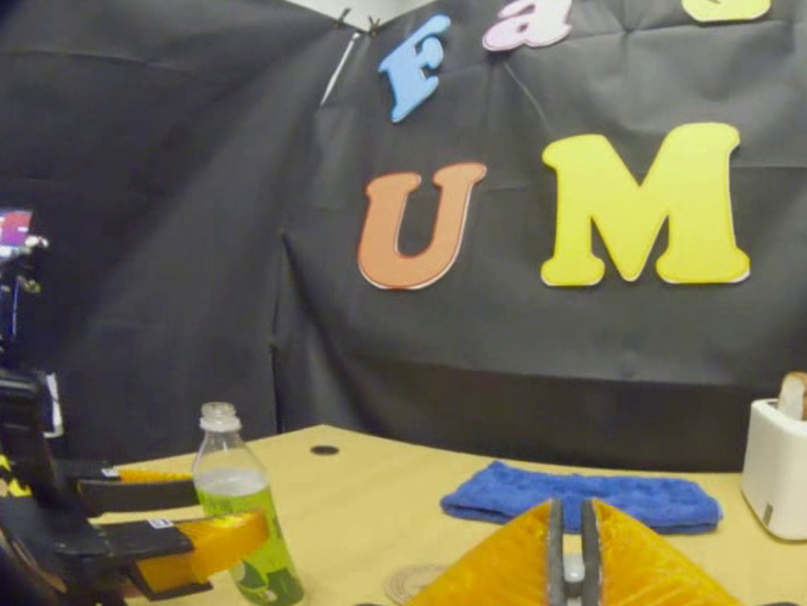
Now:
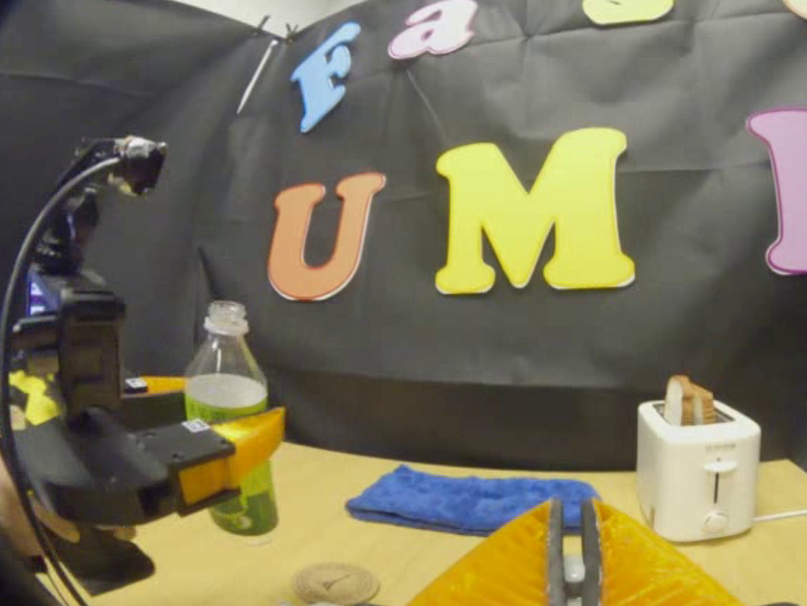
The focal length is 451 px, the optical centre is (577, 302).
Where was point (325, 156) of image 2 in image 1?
[419, 145]
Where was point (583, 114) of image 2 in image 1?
[693, 108]
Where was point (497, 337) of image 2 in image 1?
[605, 331]
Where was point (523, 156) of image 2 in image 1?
[634, 148]
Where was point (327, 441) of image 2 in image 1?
[420, 435]
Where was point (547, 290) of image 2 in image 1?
[659, 284]
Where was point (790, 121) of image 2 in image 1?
out of view
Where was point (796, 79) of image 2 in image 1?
out of view
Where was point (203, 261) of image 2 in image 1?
[287, 248]
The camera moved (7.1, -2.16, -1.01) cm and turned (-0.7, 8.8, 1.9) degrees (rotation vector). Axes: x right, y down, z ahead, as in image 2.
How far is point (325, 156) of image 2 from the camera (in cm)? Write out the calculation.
Match in image 1: (419, 145)
Lens distortion: too large to triangulate
Depth by eye ~ 87.4 cm
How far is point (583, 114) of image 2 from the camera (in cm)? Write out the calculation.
Match in image 1: (693, 108)
Lens distortion: too large to triangulate
Depth by eye ~ 75.4 cm
